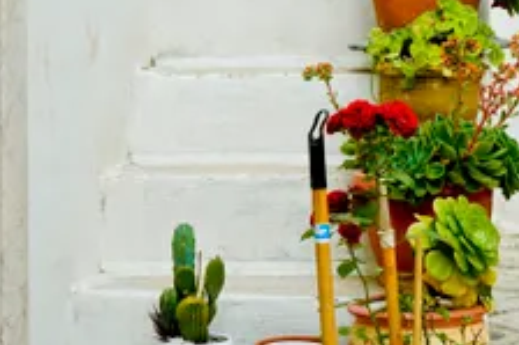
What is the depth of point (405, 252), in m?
3.529
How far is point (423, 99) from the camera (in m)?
3.846
